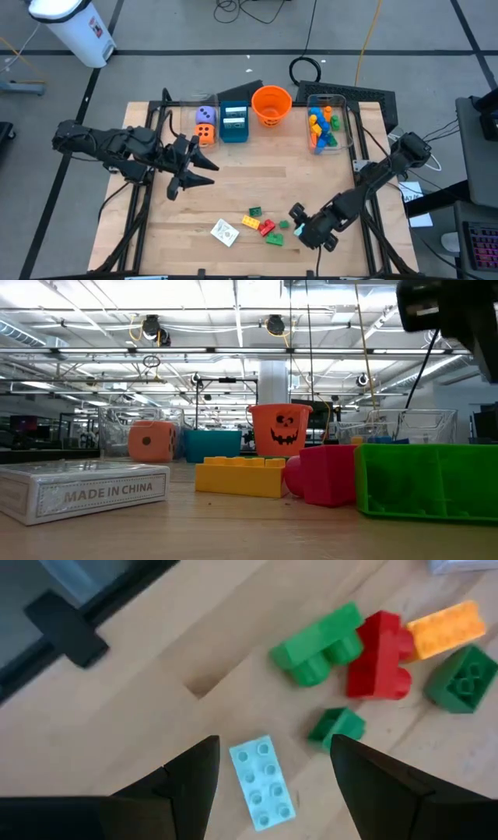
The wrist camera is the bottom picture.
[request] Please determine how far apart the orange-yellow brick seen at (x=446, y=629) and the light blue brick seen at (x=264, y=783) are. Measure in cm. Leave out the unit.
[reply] 18.8
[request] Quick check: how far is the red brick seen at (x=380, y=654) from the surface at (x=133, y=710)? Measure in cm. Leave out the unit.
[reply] 18.2
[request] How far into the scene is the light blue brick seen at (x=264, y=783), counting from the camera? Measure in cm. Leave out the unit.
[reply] 18.3
